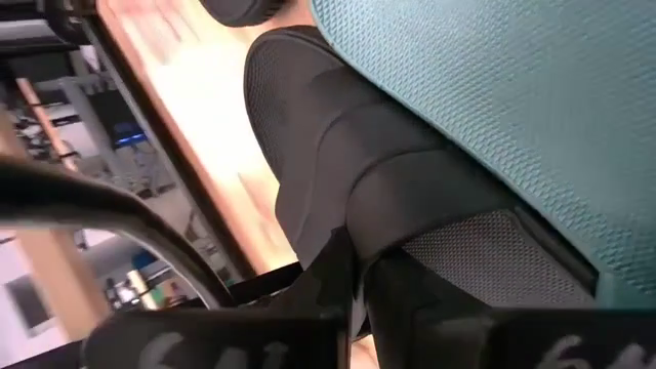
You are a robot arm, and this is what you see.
Guess how far the surface at [148, 197] is from the lens.
A. 359.7 cm
B. 81.5 cm
C. 171.2 cm
D. 755.8 cm
A
The surface at [539, 49] or the surface at [248, 202], which one's closer?
A. the surface at [539, 49]
B. the surface at [248, 202]
A
Compare the surface at [372, 58] with the surface at [137, 154]: which one is closer to the camera?
A. the surface at [137, 154]
B. the surface at [372, 58]
B
How far does the surface at [112, 62] lie from the point of view of this shot?
A. 67.1 cm
B. 25.6 cm
C. 41.5 cm
C
Find the depth of the surface at [72, 83].
A. 144.7 cm
B. 299.9 cm
B
